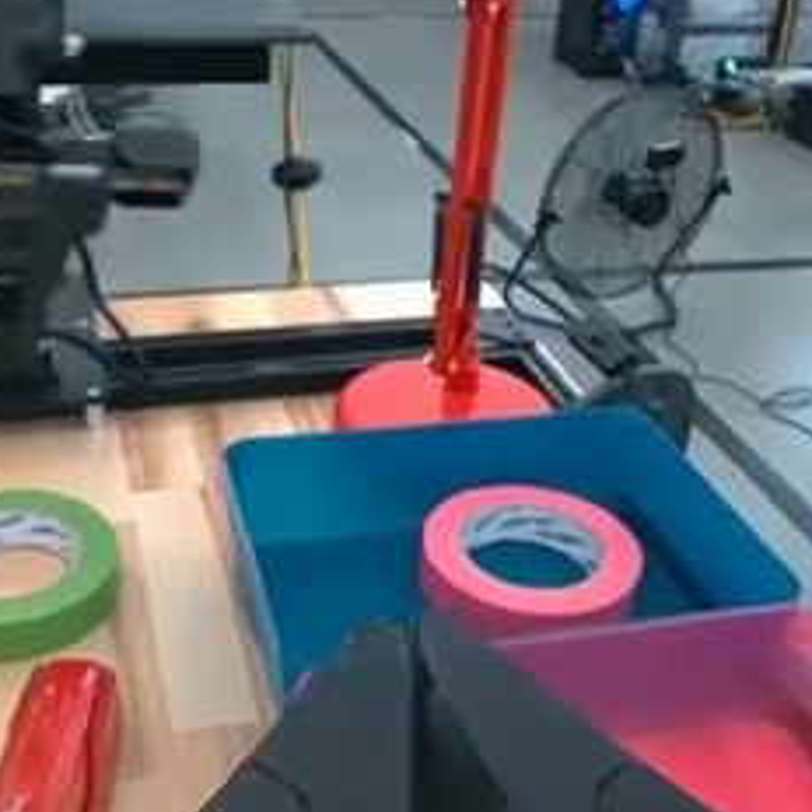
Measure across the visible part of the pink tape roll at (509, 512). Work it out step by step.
Actual span ≈ 11.8 cm
Edges: (425, 561), (642, 561)
Span in the image = 642 - 425 = 217 px
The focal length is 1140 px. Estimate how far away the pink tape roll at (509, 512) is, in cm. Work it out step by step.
Depth = focal length × actual span / span in the image = 1140 × 11.8 / 217 = 62.0 cm
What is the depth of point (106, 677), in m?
0.50
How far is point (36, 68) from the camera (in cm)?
41.4
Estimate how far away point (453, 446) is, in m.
0.66
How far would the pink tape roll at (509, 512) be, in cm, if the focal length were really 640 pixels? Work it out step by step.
Depth = focal length × actual span / span in the image = 640 × 11.8 / 217 = 34.8 cm
